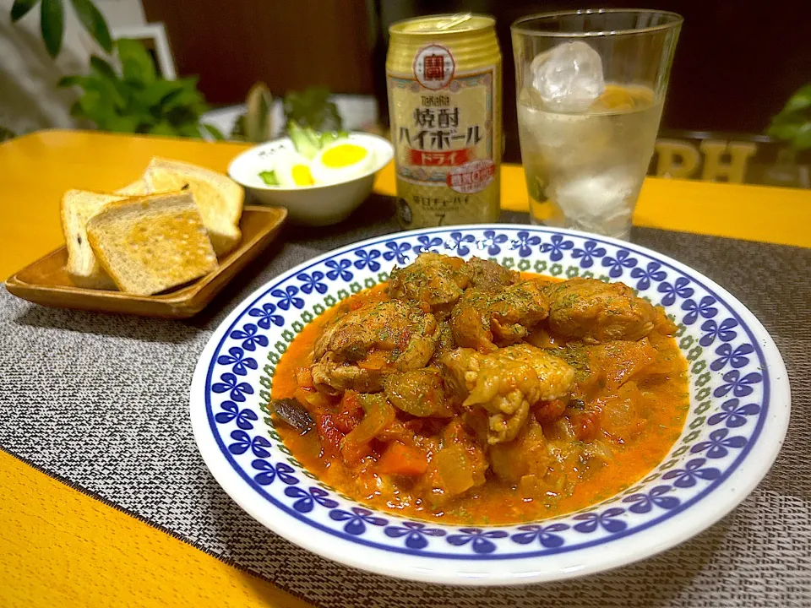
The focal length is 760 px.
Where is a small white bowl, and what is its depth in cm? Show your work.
Location: (309, 195)
Endpoints: (231, 178), (373, 181)
Apparent size = √((373 − 231)² + (181 − 178)²) = 142 px
True size ≈ 9.5 cm
Distance from the camera = focal length × true size / apparent size = 760 × 9.5 / 142 = 50.8 cm
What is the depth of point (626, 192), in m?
0.446
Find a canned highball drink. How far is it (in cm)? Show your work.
Location: (445, 119)
Endpoints: (442, 16), (449, 224)
Apparent size = √((449 − 442)² + (224 − 16)²) = 208 px
True size ≈ 12.0 cm
Distance from the camera = focal length × true size / apparent size = 760 × 12.0 / 208 = 43.8 cm
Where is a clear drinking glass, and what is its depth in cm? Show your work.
Location: (590, 111)
Endpoints: (575, 227), (604, 9)
Apparent size = √((604 − 575)² + (227 − 9)²) = 220 px
True size ≈ 12.6 cm
Distance from the camera = focal length × true size / apparent size = 760 × 12.6 / 220 = 43.5 cm
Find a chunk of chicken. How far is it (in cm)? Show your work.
Location: (506, 384)
Endpoints: (445, 384), (572, 382)
Apparent size = √((572 − 445)² + (384 − 382)²) = 127 px
True size ≈ 4.9 cm
Distance from the camera = focal length × true size / apparent size = 760 × 4.9 / 127 = 29.3 cm
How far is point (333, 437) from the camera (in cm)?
31.2
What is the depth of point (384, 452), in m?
0.306
